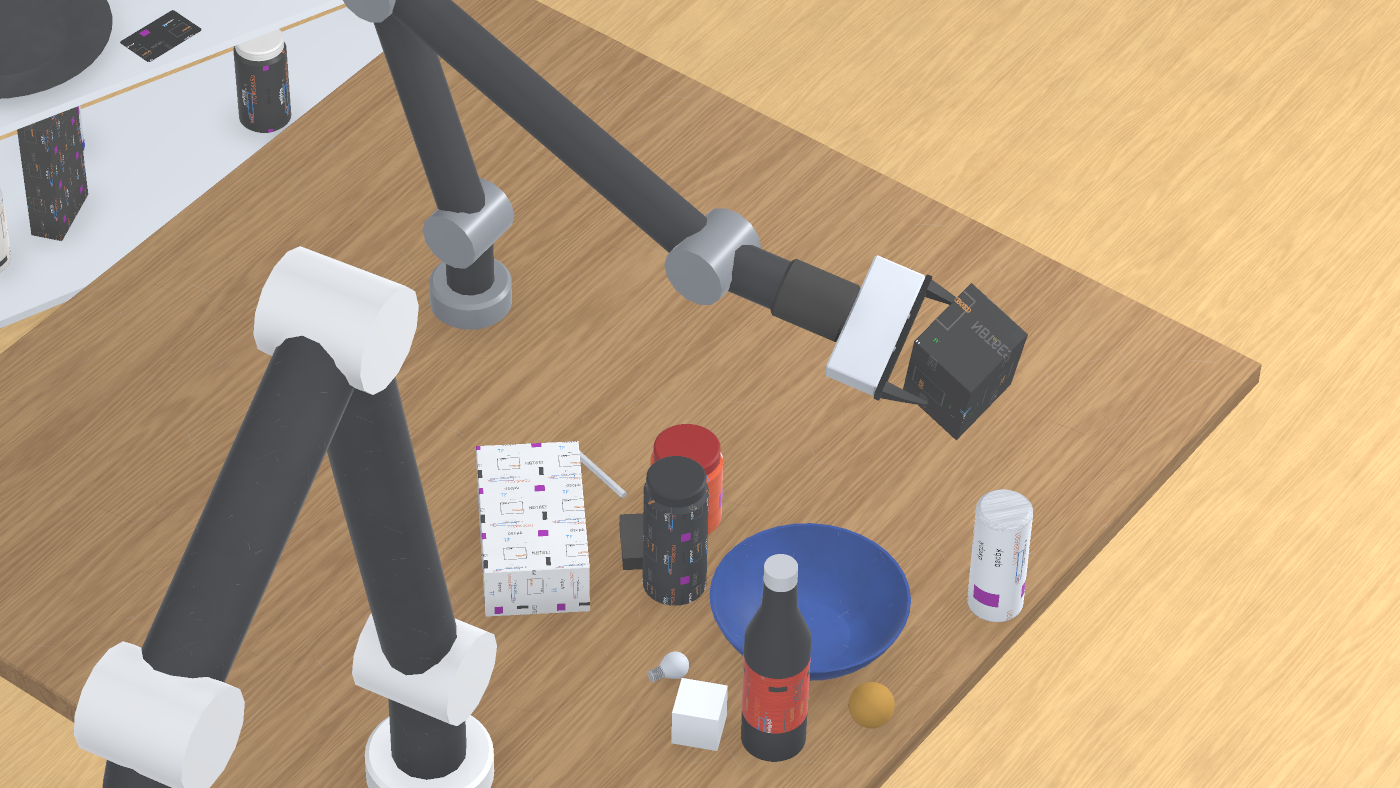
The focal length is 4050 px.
distance from the box at <964, 360> to the bulb at <670, 667> is roughly 0.4 meters
Measured from the camera, pixel <173, 179> is 5.1 meters away.
From the lens, the jar at <675, 530> is about 3.8 meters away.
Measured from the camera, the farther of pixel <231, 525> and the bulb at <670, 667> is the bulb at <670, 667>.
The z-distance from the camera to the box at <964, 360> is 3.7 meters.
The distance between the lens and pixel <155, 316> is 4.1 meters.
The distance from the camera to the bottle at <776, 668> comes out to 3.6 meters.
